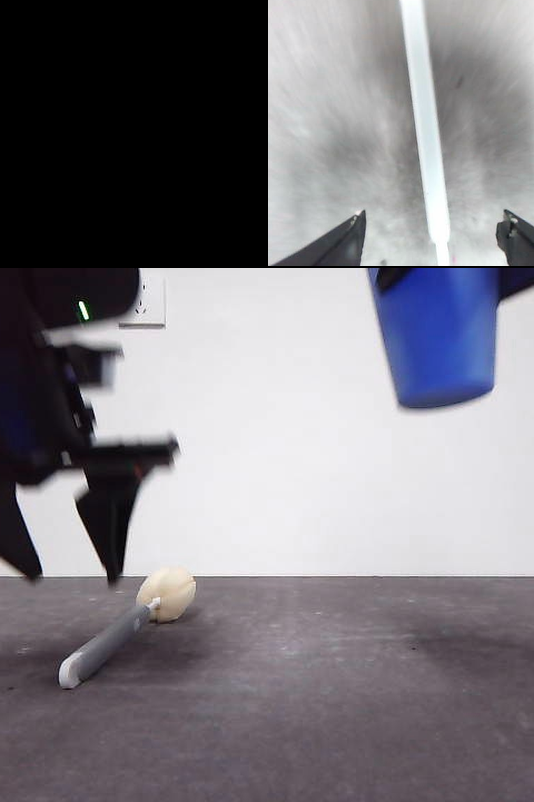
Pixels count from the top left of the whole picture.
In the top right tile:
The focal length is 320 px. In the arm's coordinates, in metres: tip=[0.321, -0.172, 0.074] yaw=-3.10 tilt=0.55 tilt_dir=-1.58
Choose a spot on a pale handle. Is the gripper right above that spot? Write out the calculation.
Pale handle: at (427, 129)
Going straight down, the gripper lands at: (431, 221)
Gap right in the image ≈ -0.003 m
Gap up in the image ≈ 0.057 m
Image right, in the arm's axes = (cos(yaw), sin(yaw)) = (cos(-3.10), sin(-3.10)) = (-0.999, -0.042)
Image up, in the arm's axes = (-sin(yaw), cos(yaw)) = (0.042, -0.999)
Move = gap right × image right + gap up × image up = -0.003 × (-0.999, -0.042) + 0.057 × (0.042, -0.999) = (0.005, -0.057) m
New position = tip + move = (0.321, -0.172) + (0.005, -0.057) = (0.326, -0.229) m
Length of the move = √(0.005² + (-0.057)²) = 0.057 m
Lined up (within 0.02 m)? 0.057 ≥ 0.02, so no
